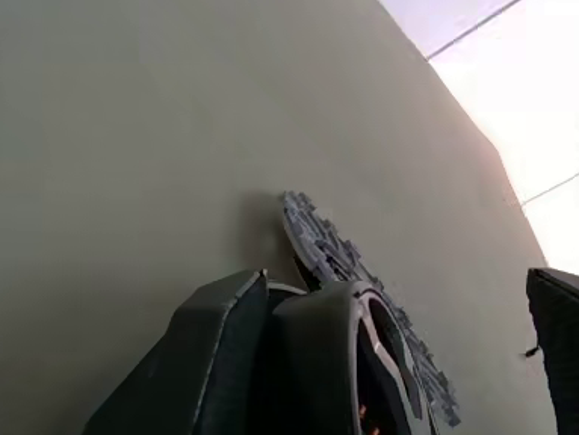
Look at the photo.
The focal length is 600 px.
Input: Tell me the distance between the camera and point column 164, row 265.
Output: 0.140 metres
Input: Tell me: point column 543, row 18 or point column 203, row 370, which is nearer the camera?
Output: Point column 203, row 370
Input: Need to know the nearer one: point column 339, row 177 or point column 266, row 212.
Output: Point column 266, row 212
Input: What's the straight distance from point column 389, row 234 over to point column 319, row 194?
Output: 0.068 metres
